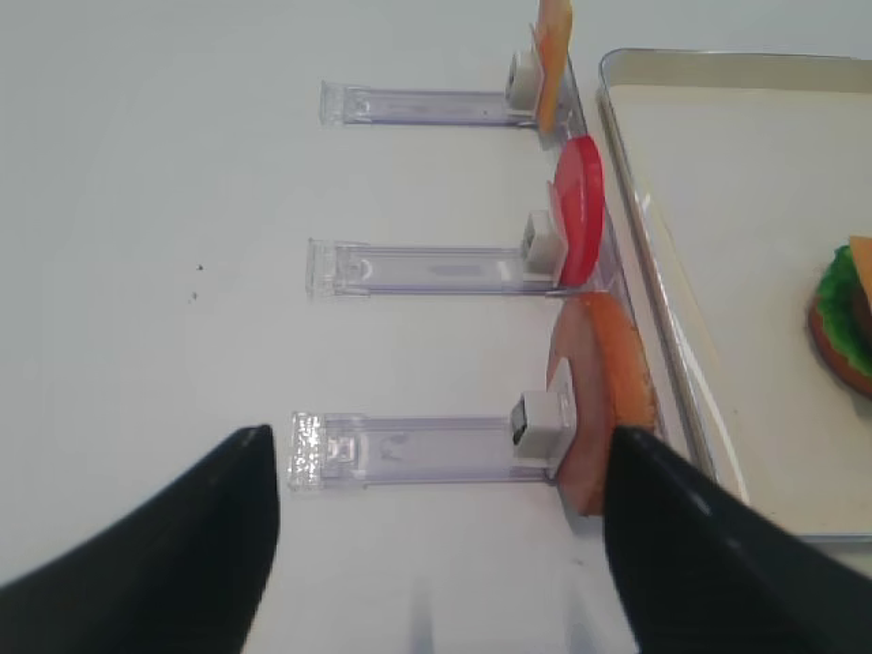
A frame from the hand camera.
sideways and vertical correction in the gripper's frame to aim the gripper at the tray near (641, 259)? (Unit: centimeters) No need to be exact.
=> right by 13 cm / down by 6 cm
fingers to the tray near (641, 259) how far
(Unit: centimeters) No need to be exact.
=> 33 cm
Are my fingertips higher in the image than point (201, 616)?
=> yes
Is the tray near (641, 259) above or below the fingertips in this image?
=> above
